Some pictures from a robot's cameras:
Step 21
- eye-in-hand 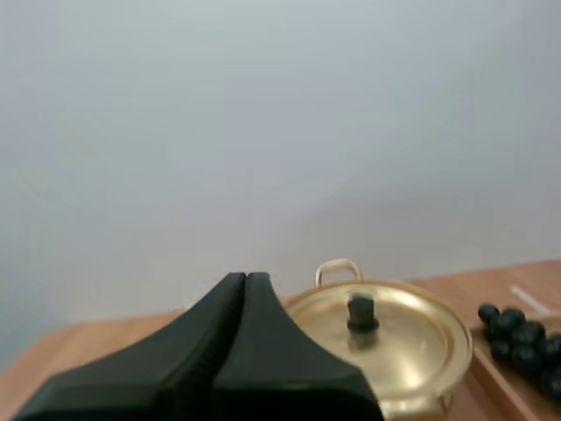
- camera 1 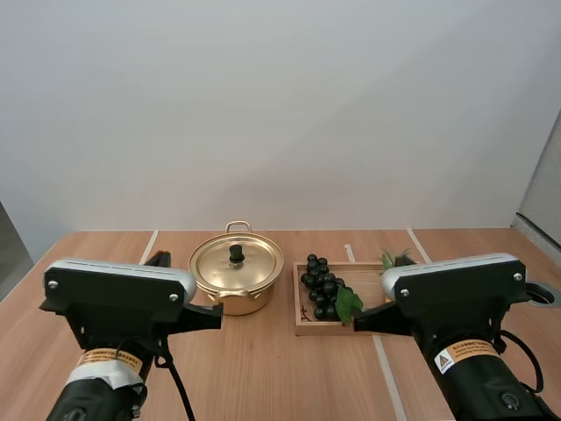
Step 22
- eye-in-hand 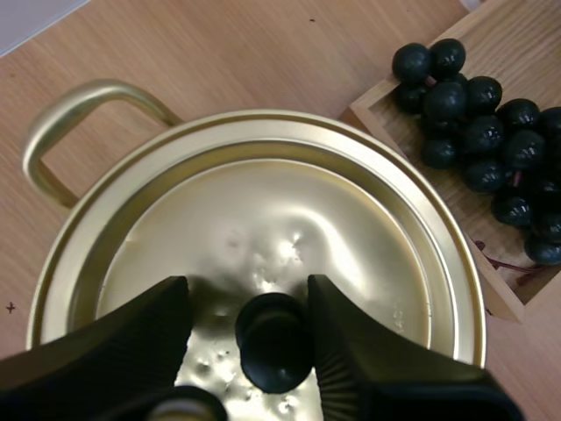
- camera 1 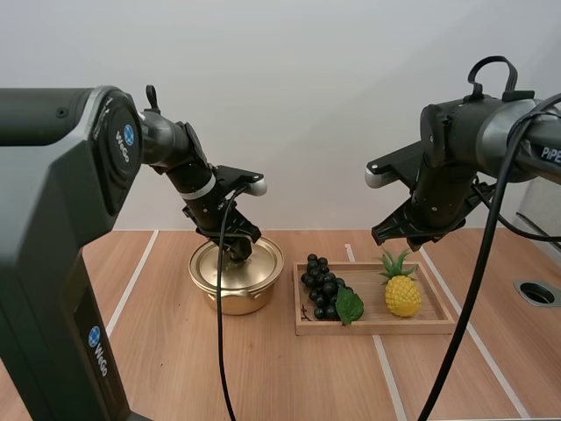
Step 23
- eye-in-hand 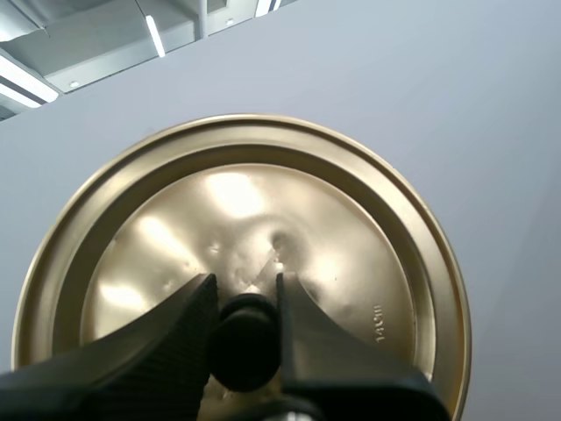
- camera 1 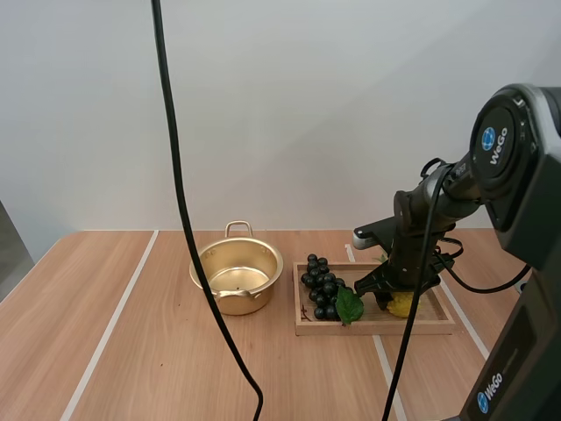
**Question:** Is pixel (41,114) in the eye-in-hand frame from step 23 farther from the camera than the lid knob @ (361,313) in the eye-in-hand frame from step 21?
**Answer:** yes

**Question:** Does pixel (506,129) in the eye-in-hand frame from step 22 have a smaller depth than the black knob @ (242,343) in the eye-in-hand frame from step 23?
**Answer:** no

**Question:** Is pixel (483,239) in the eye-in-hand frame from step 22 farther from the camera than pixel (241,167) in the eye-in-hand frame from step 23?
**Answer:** yes

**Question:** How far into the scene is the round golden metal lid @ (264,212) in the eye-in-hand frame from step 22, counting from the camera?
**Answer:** 13.2 cm

